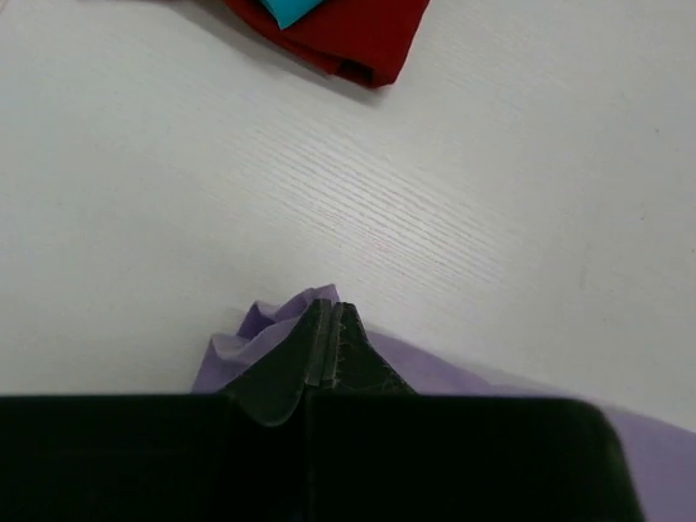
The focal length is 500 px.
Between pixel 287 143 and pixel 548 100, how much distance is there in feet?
0.559

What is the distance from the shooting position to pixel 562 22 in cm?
32.1

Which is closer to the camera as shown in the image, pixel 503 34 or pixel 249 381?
pixel 249 381

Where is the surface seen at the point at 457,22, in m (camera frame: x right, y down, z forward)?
(0.069, -0.151, 0.309)

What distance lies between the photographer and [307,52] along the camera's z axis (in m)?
0.277

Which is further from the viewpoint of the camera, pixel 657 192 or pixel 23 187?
pixel 657 192

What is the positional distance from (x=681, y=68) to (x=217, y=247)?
33.0cm

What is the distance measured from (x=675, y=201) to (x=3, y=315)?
0.412 m

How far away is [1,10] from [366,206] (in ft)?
0.746

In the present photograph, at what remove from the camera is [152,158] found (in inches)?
10.90

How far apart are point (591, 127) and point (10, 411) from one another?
0.353 m

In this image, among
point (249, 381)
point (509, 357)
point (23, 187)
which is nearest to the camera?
point (249, 381)

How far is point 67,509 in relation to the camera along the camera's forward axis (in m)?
0.030

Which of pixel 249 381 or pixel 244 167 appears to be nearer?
pixel 249 381

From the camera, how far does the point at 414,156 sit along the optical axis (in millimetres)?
300

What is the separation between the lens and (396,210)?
29.7 centimetres

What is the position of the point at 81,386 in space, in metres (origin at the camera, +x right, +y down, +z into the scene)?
(-0.143, 0.067, 0.265)

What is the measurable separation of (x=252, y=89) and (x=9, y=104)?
0.130 m

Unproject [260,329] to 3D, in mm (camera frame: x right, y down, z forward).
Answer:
(-49, 38, 279)

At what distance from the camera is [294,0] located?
0.789 ft

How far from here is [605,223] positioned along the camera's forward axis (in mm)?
318

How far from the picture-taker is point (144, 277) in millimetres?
273

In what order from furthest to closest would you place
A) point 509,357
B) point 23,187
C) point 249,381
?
point 509,357 > point 23,187 > point 249,381
